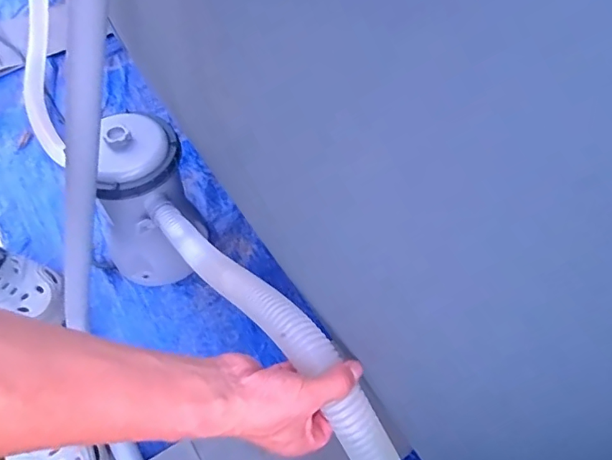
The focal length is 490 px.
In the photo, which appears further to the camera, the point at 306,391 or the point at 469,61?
the point at 469,61

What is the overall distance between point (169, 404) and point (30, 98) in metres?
0.934

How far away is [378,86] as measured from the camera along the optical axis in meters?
0.538

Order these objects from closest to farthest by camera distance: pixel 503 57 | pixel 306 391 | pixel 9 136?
pixel 306 391, pixel 503 57, pixel 9 136

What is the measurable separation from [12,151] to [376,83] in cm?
79.5

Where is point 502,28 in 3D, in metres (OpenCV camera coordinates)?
(0.163, -0.166, 0.407)

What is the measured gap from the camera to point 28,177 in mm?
941

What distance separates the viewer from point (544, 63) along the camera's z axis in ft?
1.309

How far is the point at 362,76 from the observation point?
54.1 centimetres

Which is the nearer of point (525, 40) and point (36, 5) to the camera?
point (525, 40)

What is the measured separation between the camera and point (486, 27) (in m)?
0.419

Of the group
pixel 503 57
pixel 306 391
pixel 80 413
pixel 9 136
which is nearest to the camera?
pixel 80 413

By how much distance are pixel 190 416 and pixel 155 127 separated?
18.43 inches

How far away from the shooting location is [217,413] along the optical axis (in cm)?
32.9

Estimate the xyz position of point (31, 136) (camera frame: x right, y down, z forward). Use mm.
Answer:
(-558, -190, 1004)

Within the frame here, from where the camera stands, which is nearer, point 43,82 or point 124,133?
point 124,133

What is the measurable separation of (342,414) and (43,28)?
3.498ft

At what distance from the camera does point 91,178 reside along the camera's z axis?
51.7 centimetres

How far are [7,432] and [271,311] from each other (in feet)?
0.768

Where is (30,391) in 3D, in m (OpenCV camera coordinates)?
(-0.142, 0.083, 0.255)

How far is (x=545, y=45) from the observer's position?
0.387m

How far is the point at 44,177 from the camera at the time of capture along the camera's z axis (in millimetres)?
944

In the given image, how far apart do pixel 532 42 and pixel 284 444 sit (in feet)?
1.207
